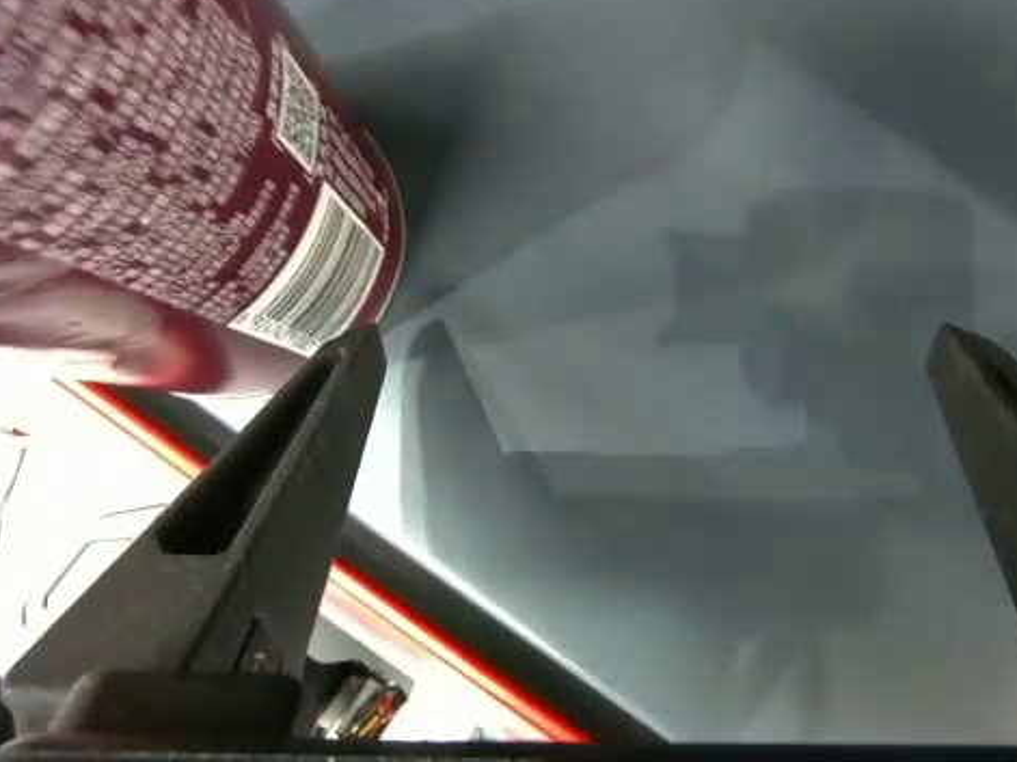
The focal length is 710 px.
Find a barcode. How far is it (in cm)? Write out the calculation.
Pixel: (305, 309)
Endpoints: (278, 344), (359, 221)
Size in the image = sqrt((359 - 278)**2 + (344 - 221)**2) = 147 px
Real size ~ 2.5 cm
Distance = focal length * real size / size in the image = 710 * 2.5 / 147 = 12.1 cm
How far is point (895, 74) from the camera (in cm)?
15.5
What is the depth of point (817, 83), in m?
0.15
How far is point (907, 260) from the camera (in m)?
0.15
